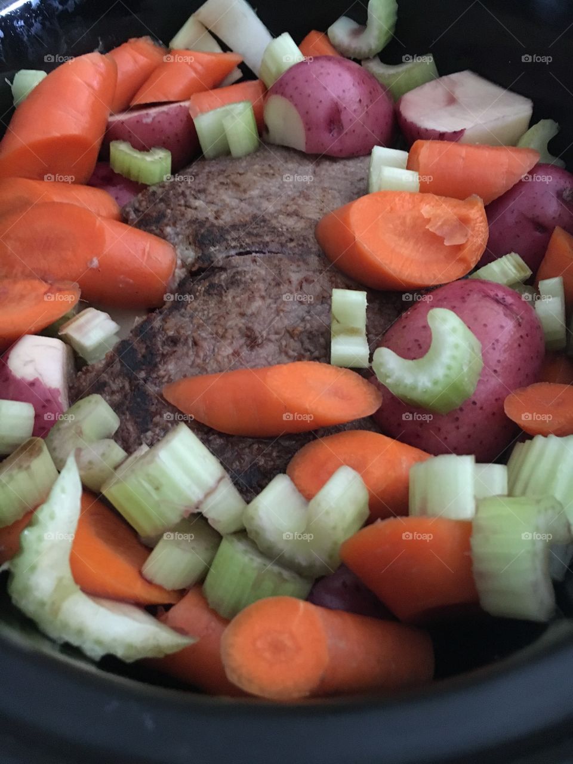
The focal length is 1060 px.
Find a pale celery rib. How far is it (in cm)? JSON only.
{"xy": [434, 367], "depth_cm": 34.9}
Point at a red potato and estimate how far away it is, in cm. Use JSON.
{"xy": [495, 379], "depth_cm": 36.4}
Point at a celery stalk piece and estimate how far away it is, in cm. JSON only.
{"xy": [65, 595], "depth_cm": 30.9}
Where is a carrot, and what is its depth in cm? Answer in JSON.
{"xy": [276, 399], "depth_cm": 35.2}
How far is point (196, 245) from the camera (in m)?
0.410
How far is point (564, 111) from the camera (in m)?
0.453
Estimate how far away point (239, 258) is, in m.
0.401
